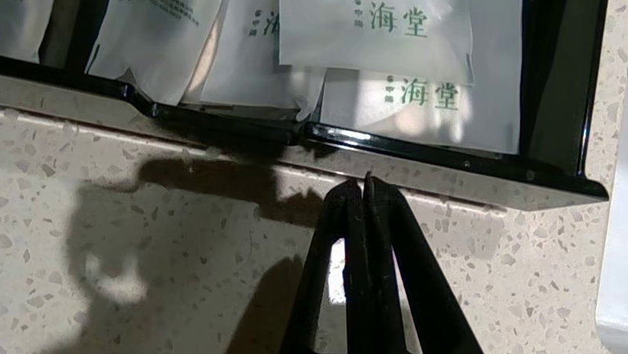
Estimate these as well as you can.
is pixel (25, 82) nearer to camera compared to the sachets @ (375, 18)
yep
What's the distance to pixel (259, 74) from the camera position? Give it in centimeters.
15.9 cm
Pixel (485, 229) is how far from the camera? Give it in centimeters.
18.9 cm
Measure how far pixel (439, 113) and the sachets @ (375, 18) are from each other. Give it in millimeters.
36 mm
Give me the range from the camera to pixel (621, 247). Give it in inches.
13.4 in
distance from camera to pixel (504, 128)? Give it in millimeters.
173 mm
